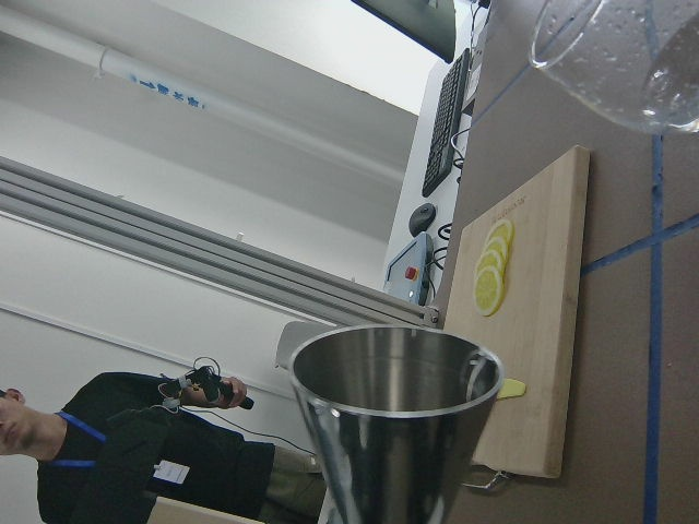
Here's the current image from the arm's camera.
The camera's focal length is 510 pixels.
Operator: Please tell me whether the spot at pixel (649, 247) or the spot at pixel (57, 503) is farther from the camera.
Robot: the spot at pixel (57, 503)
Operator: Would the spot at pixel (502, 188) be more than 100 centimeters from the camera in this shot?
Robot: no
Operator: Let me know the depth of the spot at pixel (537, 263).
Robot: 52 centimeters
Operator: Tell me the depth offset from the spot at pixel (517, 47) to the spot at pixel (188, 491).
Robot: 68 centimeters
Operator: Find the depth of the spot at pixel (228, 86).
Robot: 264 centimeters
Operator: How far is the spot at pixel (57, 503) away from the spot at pixel (649, 247)?
Robot: 177 centimeters
Operator: how far is the spot at pixel (502, 188) from the spot at pixel (537, 263) in real life
Robot: 21 centimeters
